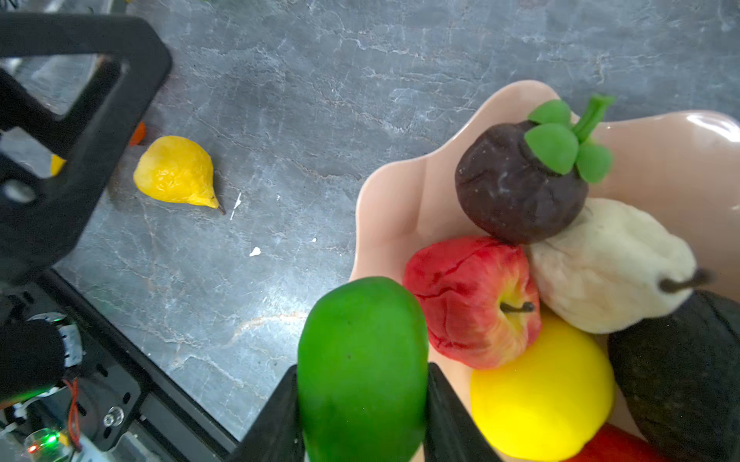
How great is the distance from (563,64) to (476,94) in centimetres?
6.8

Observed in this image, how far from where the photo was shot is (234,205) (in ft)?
0.788

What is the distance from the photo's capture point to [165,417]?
0.234m

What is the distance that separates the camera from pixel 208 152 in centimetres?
24.8

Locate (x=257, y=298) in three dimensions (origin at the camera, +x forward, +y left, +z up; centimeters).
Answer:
(23.0, 9.2, -5.8)

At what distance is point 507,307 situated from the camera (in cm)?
13.2

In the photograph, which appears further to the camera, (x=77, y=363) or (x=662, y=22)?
(x=77, y=363)

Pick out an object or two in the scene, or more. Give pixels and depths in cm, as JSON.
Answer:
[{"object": "green lime", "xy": [362, 352], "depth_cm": 7.6}, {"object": "fruit bowl", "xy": [400, 207], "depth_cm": 16.7}, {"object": "red apple", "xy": [468, 303], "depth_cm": 12.6}]

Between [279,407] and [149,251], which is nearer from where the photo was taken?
[279,407]

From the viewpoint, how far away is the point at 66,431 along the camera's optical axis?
23.3cm

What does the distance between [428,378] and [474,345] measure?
0.058 m

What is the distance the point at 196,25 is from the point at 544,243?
1.153ft

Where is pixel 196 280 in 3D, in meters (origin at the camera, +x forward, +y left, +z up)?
(0.241, 0.153, -0.044)

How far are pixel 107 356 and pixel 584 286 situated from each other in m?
0.368

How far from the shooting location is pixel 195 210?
0.246 meters

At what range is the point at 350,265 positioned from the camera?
21.9 centimetres

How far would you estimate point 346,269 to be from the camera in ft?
0.719

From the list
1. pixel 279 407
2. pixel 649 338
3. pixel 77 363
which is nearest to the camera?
pixel 279 407
